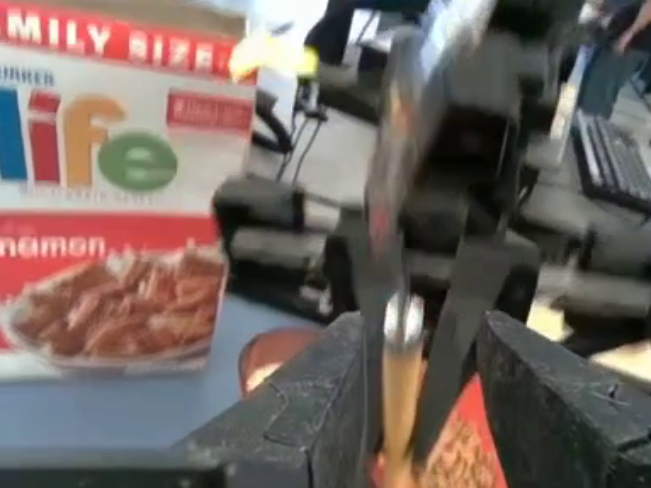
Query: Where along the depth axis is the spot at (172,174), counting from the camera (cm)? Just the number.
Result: 39.3
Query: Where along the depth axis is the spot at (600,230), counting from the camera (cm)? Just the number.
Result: 20.7
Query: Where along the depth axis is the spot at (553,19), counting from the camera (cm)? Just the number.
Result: 22.6
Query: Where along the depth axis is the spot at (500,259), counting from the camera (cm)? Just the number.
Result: 19.8
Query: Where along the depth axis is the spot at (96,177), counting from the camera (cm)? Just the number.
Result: 38.3
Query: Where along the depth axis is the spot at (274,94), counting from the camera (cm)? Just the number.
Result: 214.7
